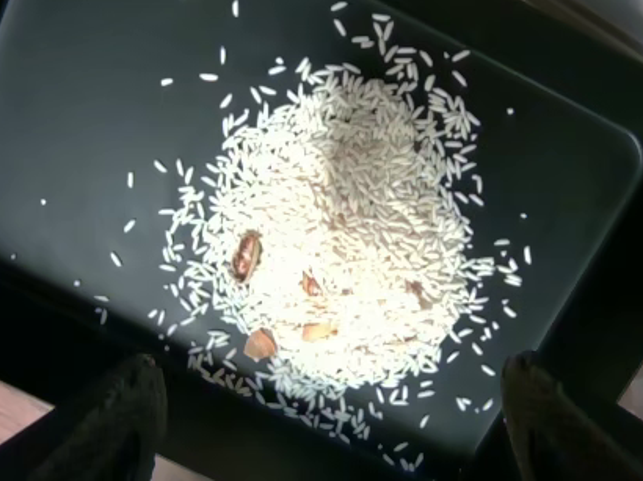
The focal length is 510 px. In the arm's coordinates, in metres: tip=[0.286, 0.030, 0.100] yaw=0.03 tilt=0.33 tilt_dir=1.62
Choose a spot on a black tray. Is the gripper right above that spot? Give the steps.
Black tray: at (65, 129)
Spot straight below the gripper: (327, 252)
Offset right in the picture ~ -0.106 m
Offset up in the picture ~ 0.047 m
Picture right, in the arm's axes = (cos(yaw), sin(yaw)) = (cos(0.03), sin(0.03)) = (1.000, 0.030)
Picture up, in the arm's axes = (-sin(yaw), cos(yaw)) = (-0.030, 1.000)
Move = offset right * picture right + offset up * picture up = -0.106 * (1.000, 0.030) + 0.047 * (-0.030, 1.000) = (-0.107, 0.044) m
New position = tip + move = (0.286, 0.030) + (-0.107, 0.044) = (0.179, 0.074) m
Distance to move = sqrt((-0.107)**2 + 0.044**2) = 0.116 m
Lined up (within 0.02 m)? 0.116 >= 0.02, so no
